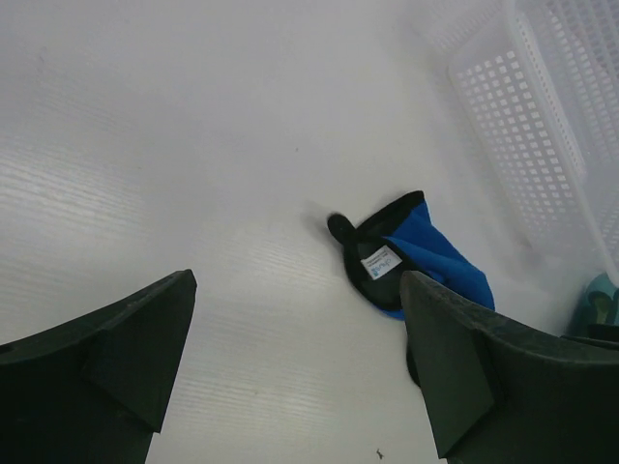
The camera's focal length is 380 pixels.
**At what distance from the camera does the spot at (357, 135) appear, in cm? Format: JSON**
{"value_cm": 36.6}

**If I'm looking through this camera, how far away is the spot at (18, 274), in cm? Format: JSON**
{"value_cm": 23.2}

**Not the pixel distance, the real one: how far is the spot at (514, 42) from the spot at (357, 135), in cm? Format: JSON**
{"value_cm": 15.8}

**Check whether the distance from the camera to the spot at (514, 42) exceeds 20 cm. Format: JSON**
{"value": true}

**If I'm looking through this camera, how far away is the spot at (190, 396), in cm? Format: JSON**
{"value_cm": 28.0}

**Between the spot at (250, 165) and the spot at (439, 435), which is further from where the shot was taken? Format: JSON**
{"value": "spot at (250, 165)"}

